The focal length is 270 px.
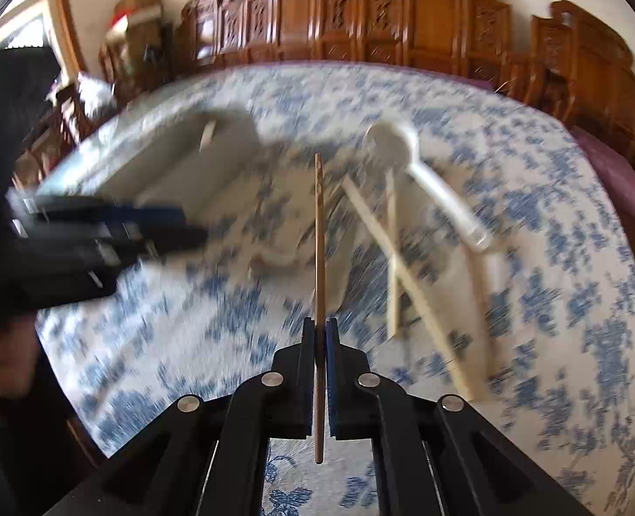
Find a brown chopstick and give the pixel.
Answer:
(319, 237)

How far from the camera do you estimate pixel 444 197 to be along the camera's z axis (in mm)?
196

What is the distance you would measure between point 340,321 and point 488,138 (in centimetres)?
33.7

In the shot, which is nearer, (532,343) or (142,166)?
(532,343)

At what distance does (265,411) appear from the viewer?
0.222 ft

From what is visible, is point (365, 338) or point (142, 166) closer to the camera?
point (365, 338)

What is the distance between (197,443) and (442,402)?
0.234 feet

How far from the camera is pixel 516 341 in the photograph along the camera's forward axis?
0.137m

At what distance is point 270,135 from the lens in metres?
0.330

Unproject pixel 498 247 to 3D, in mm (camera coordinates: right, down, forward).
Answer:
(149, -9, 184)

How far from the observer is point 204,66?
138.5cm

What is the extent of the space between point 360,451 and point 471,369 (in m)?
0.081

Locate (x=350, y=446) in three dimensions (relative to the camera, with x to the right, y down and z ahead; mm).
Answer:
(18, 100, 117)

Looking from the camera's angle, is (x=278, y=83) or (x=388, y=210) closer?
(x=388, y=210)

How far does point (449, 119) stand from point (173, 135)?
1.300ft

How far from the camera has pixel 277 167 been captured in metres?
0.276

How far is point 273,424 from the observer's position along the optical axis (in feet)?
0.215

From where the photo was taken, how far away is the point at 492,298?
0.522 ft
